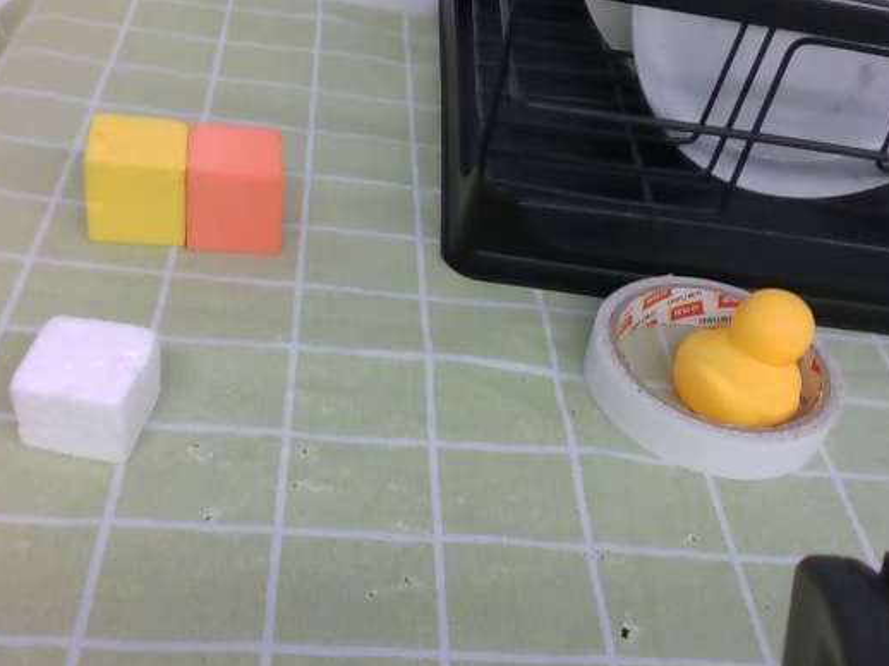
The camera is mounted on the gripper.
For someone standing opposite the camera and facing it, is the white cube at (86, 381) to their right or left of the yellow duck?
[A] right
[B] left
A
Which way should I push the white cube at (86, 381) to get it closer to the yellow duck: right or left, from the camera's view?
[A] right
[B] left
A
